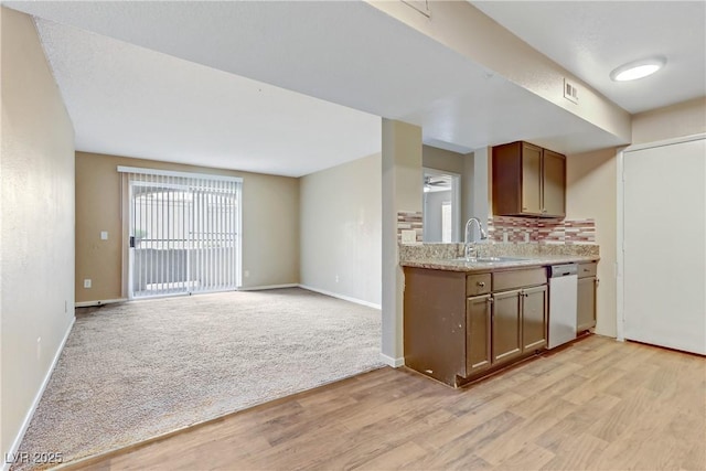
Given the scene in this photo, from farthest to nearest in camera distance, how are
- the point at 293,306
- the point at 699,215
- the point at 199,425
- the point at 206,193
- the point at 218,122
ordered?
the point at 206,193 → the point at 293,306 → the point at 218,122 → the point at 699,215 → the point at 199,425

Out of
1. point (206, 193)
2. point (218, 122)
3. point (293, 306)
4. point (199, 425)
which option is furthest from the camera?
point (206, 193)

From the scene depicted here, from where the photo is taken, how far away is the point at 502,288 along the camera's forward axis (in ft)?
8.55

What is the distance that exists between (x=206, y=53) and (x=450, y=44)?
4.19ft

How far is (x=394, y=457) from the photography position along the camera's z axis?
1660mm

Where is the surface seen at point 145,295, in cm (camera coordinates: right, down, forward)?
(-357, 102, 575)

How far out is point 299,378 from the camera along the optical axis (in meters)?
2.57

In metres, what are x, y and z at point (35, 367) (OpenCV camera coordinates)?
(-2.03, 0.85, 2.15)

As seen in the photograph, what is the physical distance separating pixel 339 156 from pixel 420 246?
297 cm

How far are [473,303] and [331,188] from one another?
14.3 ft

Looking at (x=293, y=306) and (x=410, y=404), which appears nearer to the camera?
(x=410, y=404)

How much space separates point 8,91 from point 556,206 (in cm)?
470

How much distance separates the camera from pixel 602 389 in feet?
7.83

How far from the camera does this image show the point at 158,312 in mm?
4785

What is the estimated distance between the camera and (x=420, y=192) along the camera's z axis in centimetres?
299

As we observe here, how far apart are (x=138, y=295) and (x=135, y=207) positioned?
148cm

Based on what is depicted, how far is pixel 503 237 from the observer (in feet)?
12.8

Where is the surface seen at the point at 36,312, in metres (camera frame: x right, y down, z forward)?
(-2.07, 0.51, 2.20)

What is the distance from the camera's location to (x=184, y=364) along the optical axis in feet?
9.39

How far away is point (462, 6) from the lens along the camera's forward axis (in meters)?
1.76

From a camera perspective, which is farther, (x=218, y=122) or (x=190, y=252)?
(x=190, y=252)

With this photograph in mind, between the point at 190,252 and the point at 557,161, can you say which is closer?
the point at 557,161

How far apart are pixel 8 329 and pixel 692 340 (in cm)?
503
